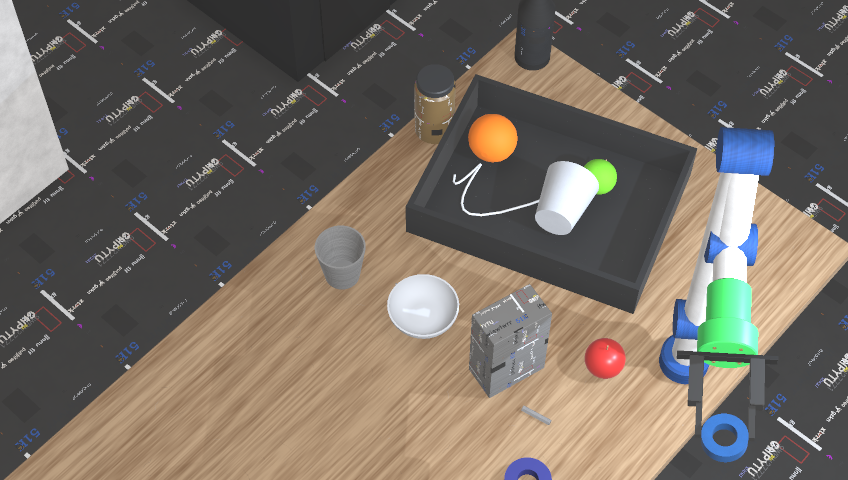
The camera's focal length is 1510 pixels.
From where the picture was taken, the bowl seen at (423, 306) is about 244 centimeters away.
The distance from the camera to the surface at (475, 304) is 244 centimeters.
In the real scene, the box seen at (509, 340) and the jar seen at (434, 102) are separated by 49 centimeters, point to point.
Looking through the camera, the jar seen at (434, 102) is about 251 centimeters away.
